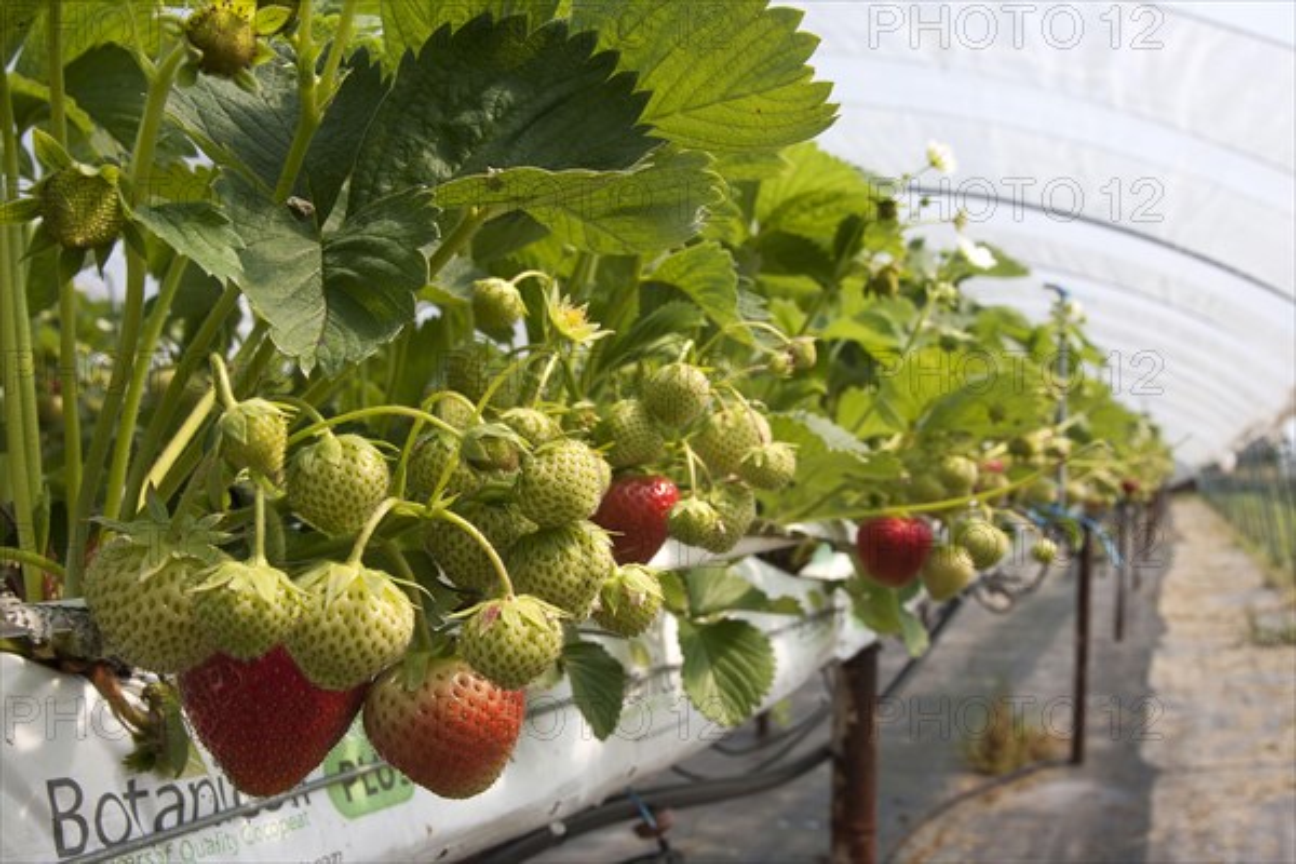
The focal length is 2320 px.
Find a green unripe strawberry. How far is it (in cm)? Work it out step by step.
Location: (147, 603)
Endpoints: (119, 536), (180, 670)
Apparent size = sqrt((180 - 119)^2 + (670 - 536)^2) = 147 px
Physical size: about 2.8 cm
Depth = focal length * physical size / apparent size = 2320 * 2.8 / 147 = 44.2 cm
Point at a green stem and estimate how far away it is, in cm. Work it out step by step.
Location: (124, 335)
Endpoints: (72, 595), (180, 42)
Apparent size = sqrt((180 - 72)^2 + (595 - 42)^2) = 563 px
Physical size: about 12.2 cm
Depth = focal length * physical size / apparent size = 2320 * 12.2 / 563 = 50.3 cm
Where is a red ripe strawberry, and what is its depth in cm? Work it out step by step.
Location: (264, 718)
Endpoints: (180, 694), (338, 739)
Apparent size = sqrt((338 - 180)^2 + (739 - 694)^2) = 164 px
Physical size: about 3.4 cm
Depth = focal length * physical size / apparent size = 2320 * 3.4 / 164 = 48.1 cm
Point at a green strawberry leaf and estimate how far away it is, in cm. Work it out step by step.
Location: (500, 111)
Endpoints: (366, 132), (642, 93)
Apparent size = sqrt((642 - 366)^2 + (132 - 93)^2) = 279 px
Physical size: about 5.8 cm
Depth = focal length * physical size / apparent size = 2320 * 5.8 / 279 = 48.2 cm
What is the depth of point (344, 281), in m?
0.465
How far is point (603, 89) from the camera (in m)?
0.486
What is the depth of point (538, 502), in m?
0.471
